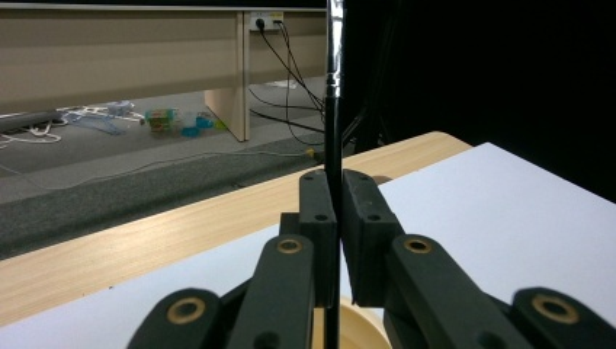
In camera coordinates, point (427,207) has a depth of 39.9 cm.
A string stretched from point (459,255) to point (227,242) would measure 25.3 cm.
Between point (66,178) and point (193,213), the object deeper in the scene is point (66,178).
